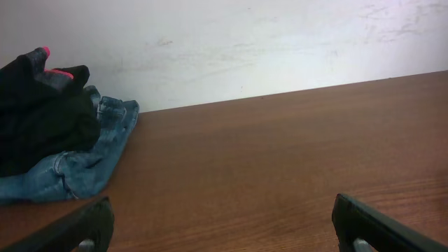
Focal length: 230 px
how far do the fingers have to go forward to get to the black fabric at (x=49, y=122)
Answer:
about 24.4 centimetres
gripper to the black fabric at (x=49, y=122): go left or go right?
Answer:
left
fingers to the jeans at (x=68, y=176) how far
Answer:
about 32.9 centimetres
